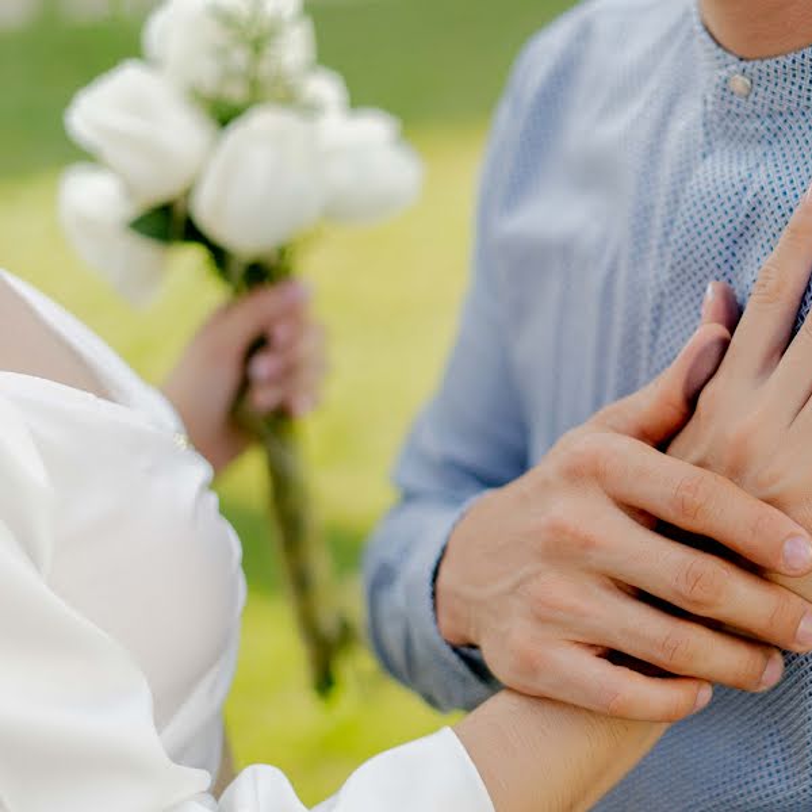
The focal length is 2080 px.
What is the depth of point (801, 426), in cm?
61.3
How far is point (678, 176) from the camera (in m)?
0.69
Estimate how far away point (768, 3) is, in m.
0.64
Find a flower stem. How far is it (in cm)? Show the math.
Pixel: (301, 548)
Edge pixels: (271, 416), (333, 686)
Apparent size = √((333 - 271)² + (686 - 416)²) = 277 px
Real size ≈ 13.5 cm
Depth = focal length · real size / apparent size = 2080 · 13.5 / 277 = 101.4 cm
